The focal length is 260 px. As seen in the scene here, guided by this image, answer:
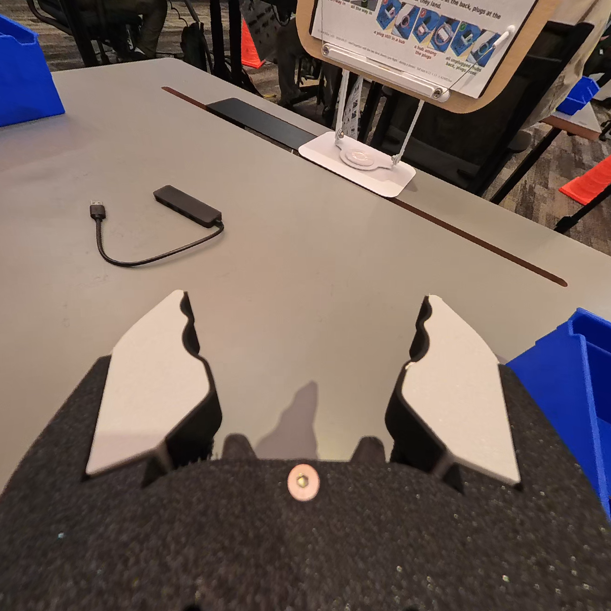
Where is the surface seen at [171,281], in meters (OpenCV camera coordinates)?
(-0.157, -0.028, 0.299)

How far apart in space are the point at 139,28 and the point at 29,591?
124.44 inches

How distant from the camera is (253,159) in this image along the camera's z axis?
483 millimetres

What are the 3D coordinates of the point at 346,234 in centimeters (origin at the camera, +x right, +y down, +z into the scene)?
(6.4, -11.1, 40.1)

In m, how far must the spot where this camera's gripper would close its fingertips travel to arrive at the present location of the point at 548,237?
0.608

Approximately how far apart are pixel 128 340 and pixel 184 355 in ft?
0.074

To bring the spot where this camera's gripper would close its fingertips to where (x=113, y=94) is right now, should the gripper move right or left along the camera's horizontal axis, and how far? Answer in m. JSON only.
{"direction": "left", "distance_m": 0.396}

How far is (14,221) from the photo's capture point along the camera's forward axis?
309mm

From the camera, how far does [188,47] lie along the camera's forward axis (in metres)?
2.057

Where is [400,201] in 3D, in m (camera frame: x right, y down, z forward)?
(0.180, -0.198, 0.486)

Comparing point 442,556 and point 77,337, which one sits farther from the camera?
point 77,337

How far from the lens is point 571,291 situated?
0.415 m

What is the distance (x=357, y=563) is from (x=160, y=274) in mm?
326

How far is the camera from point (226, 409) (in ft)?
0.759

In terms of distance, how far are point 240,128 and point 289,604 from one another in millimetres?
670

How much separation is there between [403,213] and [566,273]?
29.7 centimetres

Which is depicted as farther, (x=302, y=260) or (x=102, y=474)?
(x=302, y=260)

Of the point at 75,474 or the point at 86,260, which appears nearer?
the point at 75,474

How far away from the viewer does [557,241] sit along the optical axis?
500 mm

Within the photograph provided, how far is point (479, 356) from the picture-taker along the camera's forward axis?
8.4cm

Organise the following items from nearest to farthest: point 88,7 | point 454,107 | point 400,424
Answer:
point 400,424 → point 454,107 → point 88,7

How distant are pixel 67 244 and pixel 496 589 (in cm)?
42.2

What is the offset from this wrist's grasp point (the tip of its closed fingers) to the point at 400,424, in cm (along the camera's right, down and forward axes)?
(2.6, 4.2, -7.4)

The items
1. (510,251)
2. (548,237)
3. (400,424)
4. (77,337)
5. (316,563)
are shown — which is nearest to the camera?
(316,563)

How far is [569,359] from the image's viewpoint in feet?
0.706

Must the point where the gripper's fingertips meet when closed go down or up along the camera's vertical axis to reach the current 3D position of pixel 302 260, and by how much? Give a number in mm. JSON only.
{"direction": "up", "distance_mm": 53}

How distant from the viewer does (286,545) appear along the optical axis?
4.1 cm
